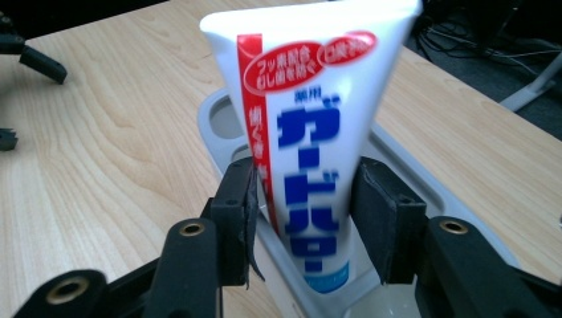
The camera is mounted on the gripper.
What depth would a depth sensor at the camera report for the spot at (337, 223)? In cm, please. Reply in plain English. Looking through the camera, the spot at (337, 223) is about 9.1 cm away.
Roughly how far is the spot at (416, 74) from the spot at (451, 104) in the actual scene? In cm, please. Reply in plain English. The spot at (451, 104) lies at a distance from the spot at (416, 74) of about 5.6 cm.
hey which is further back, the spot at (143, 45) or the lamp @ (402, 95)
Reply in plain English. I'd need a view that shows the lamp, and this one doesn't.
